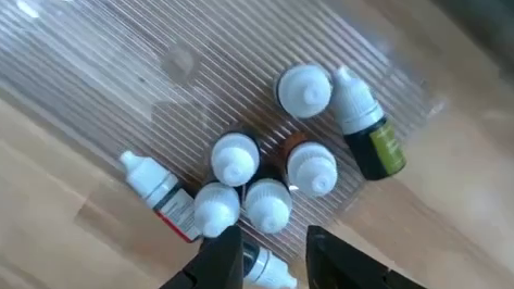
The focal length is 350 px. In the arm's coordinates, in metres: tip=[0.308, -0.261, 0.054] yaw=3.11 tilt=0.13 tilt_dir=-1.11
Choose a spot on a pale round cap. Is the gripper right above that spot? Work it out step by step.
Pale round cap: at (236, 151)
Where the gripper would land: (272, 213)
Offset right in the picture ≈ -0.014 m
Offset up in the picture ≈ 0.024 m
Picture right, in the arm's axes = (cos(yaw), sin(yaw)) = (cos(3.11), sin(3.11)) = (-1.000, 0.032)
Picture up, in the arm's axes = (-sin(yaw), cos(yaw)) = (-0.032, -1.000)
Move = offset right × picture right + offset up × picture up = -0.014 × (-1.000, 0.032) + 0.024 × (-0.032, -1.000) = (0.013, -0.024) m
Target = tip + move = (0.308, -0.261) + (0.013, -0.024) = (0.321, -0.285) m
Distance to move = √(0.013² + (-0.024)²) = 0.027 m
Lined up (within 0.02 m)? 0.027 ≥ 0.02, so no
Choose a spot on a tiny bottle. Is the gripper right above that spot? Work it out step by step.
Tiny bottle: at (267, 196)
Where the gripper would land: (272, 213)
Offset right in the picture ≈ -0.002 m
Offset up in the picture ≈ 0.006 m
Picture right, in the arm's axes = (cos(yaw), sin(yaw)) = (cos(3.11), sin(3.11)) = (-1.000, 0.032)
Picture up, in the arm's axes = (-sin(yaw), cos(yaw)) = (-0.032, -1.000)
Move = offset right × picture right + offset up × picture up = -0.002 × (-1.000, 0.032) + 0.006 × (-0.032, -1.000) = (0.002, -0.006) m
Target = tip + move = (0.308, -0.261) + (0.002, -0.006) = (0.310, -0.267) m
Distance to move = √(0.002² + (-0.006)²) = 0.006 m
Lined up (within 0.02 m)? 0.006 < 0.02, so yes
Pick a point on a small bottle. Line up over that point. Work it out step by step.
Small bottle: at (154, 183)
Where the gripper would land: (272, 213)
Offset right in the picture ≈ -0.050 m
Offset up in the picture ≈ 0.006 m
Picture right, in the arm's axes = (cos(yaw), sin(yaw)) = (cos(3.11), sin(3.11)) = (-1.000, 0.032)
Picture up, in the arm's axes = (-sin(yaw), cos(yaw)) = (-0.032, -1.000)
Move = offset right × picture right + offset up × picture up = -0.050 × (-1.000, 0.032) + 0.006 × (-0.032, -1.000) = (0.050, -0.008) m
Target = tip + move = (0.308, -0.261) + (0.050, -0.008) = (0.358, -0.269) m
Distance to move = √(0.050² + (-0.008)²) = 0.051 m
Lined up before the move (within 0.02 m)? 0.051 ≥ 0.02, so no
